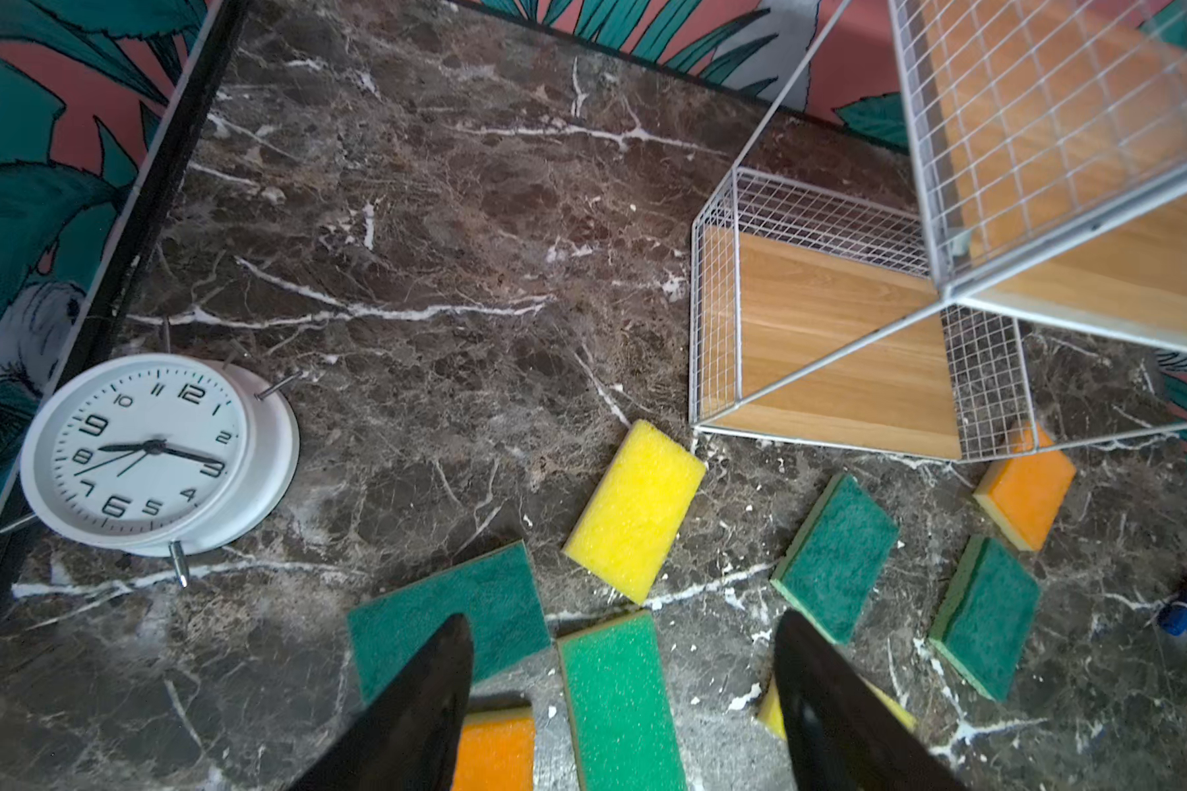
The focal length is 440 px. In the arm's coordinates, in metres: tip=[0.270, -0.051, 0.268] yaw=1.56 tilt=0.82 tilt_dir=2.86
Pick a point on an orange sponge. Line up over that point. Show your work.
Orange sponge: at (498, 734)
Going straight down, the gripper lands at: (521, 567)
Offset right in the image ≈ -0.007 m
Offset up in the image ≈ -0.094 m
Image right, in the arm's axes = (cos(yaw), sin(yaw)) = (cos(1.56), sin(1.56)) = (0.011, 1.000)
Image up, in the arm's axes = (-sin(yaw), cos(yaw)) = (-1.000, 0.011)
Move = offset right · image right + offset up · image up = -0.007 · (0.011, 1.000) + (-0.094) · (-1.000, 0.011) = (0.094, -0.008) m
Target = tip + move = (0.270, -0.051) + (0.094, -0.008) = (0.364, -0.059) m
Distance to move = √(0.094² + (-0.008)²) = 0.094 m
Lined up already (within 0.02 m)? 0.094 ≥ 0.02, so no
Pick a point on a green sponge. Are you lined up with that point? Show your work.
Green sponge: at (613, 673)
Going straight down, the gripper lands at: (521, 567)
Offset right in the image ≈ 0.069 m
Offset up in the image ≈ -0.067 m
Image right, in the arm's axes = (cos(yaw), sin(yaw)) = (cos(1.56), sin(1.56)) = (0.011, 1.000)
Image up, in the arm's axes = (-sin(yaw), cos(yaw)) = (-1.000, 0.011)
Move = offset right · image right + offset up · image up = 0.069 · (0.011, 1.000) + (-0.067) · (-1.000, 0.011) = (0.068, 0.068) m
Target = tip + move = (0.270, -0.051) + (0.068, 0.068) = (0.338, 0.017) m
Distance to move = √(0.068² + 0.068²) = 0.096 m
Lined up (within 0.02 m)? 0.096 ≥ 0.02, so no
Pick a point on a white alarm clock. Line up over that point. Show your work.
White alarm clock: at (160, 457)
Going straight down, the gripper lands at: (521, 567)
Offset right in the image ≈ -0.210 m
Offset up in the image ≈ 0.061 m
Image right, in the arm's axes = (cos(yaw), sin(yaw)) = (cos(1.56), sin(1.56)) = (0.011, 1.000)
Image up, in the arm's axes = (-sin(yaw), cos(yaw)) = (-1.000, 0.011)
Move = offset right · image right + offset up · image up = -0.210 · (0.011, 1.000) + 0.061 · (-1.000, 0.011) = (-0.063, -0.209) m
Target = tip + move = (0.270, -0.051) + (-0.063, -0.209) = (0.207, -0.260) m
Distance to move = √((-0.063)² + (-0.209)²) = 0.218 m
Lined up already (within 0.02 m)? 0.218 ≥ 0.02, so no
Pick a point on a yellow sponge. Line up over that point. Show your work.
Yellow sponge: at (635, 512)
Going straight down, the gripper lands at: (521, 567)
Offset right in the image ≈ 0.084 m
Offset up in the image ≈ 0.036 m
Image right, in the arm's axes = (cos(yaw), sin(yaw)) = (cos(1.56), sin(1.56)) = (0.011, 1.000)
Image up, in the arm's axes = (-sin(yaw), cos(yaw)) = (-1.000, 0.011)
Move = offset right · image right + offset up · image up = 0.084 · (0.011, 1.000) + 0.036 · (-1.000, 0.011) = (-0.035, 0.084) m
Target = tip + move = (0.270, -0.051) + (-0.035, 0.084) = (0.235, 0.033) m
Distance to move = √((-0.035)² + 0.084²) = 0.091 m
Lined up already (within 0.02 m)? 0.091 ≥ 0.02, so no
